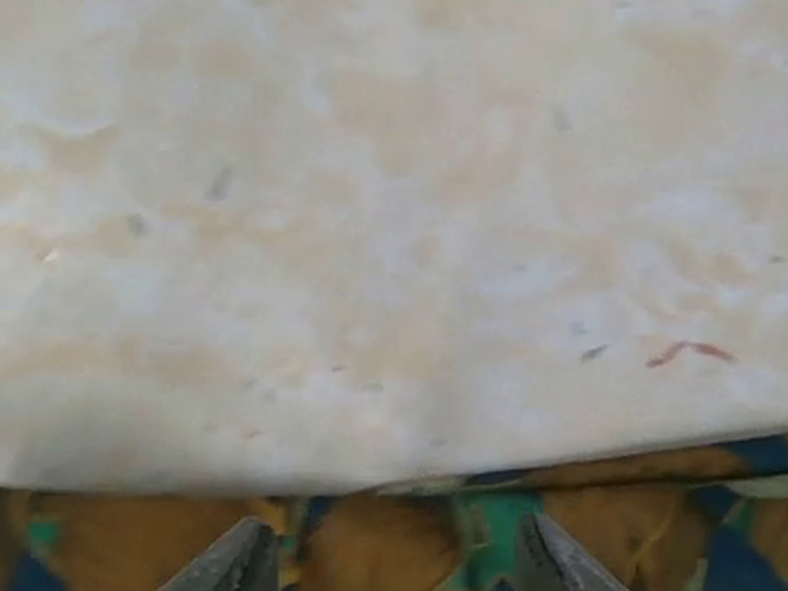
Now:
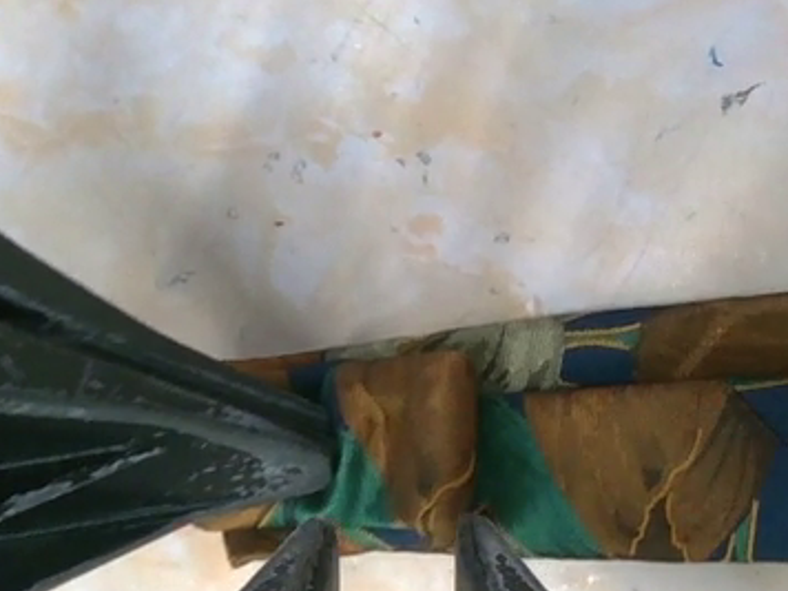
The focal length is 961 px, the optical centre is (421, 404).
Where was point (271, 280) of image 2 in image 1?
[245, 476]
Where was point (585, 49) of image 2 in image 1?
[493, 318]
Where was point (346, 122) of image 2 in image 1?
[311, 360]
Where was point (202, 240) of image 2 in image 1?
[180, 446]
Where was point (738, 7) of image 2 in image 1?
[590, 299]
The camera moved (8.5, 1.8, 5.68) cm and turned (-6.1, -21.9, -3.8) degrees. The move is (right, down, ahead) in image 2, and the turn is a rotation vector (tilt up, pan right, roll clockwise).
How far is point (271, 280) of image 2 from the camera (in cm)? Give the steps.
In image 1: (245, 476)
Lens distortion: small
Without the rotation = (245, 476) rotated by (6.1, 21.9, 3.8) degrees = (616, 373)
Shift in x = 616 - 271 = 345 px
Pixels from centre = 616 - 421 = 195 px
Depth = (focal length * move right - pixels from centre * move ahead) / shift = (961 * 8.5 - 195 * 5.68) / 345 = (8168.5 - 1107.6) / 345 = 7060.9 / 345 = 20.5 cm
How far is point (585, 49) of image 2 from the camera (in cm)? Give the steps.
In image 1: (493, 318)
Lens distortion: small
Without the rotation = (493, 318) rotated by (6.1, 21.9, 3.8) degrees = (909, 215)
Shift in x = 909 - 585 = 324 px
Pixels from centre = 909 - 421 = 488 px
Depth = (focal length * move right - pixels from centre * move ahead) / shift = (961 * 8.5 - 488 * 5.68) / 324 = (8168.5 - 2771.84) / 324 = 5396.66 / 324 = 16.7 cm
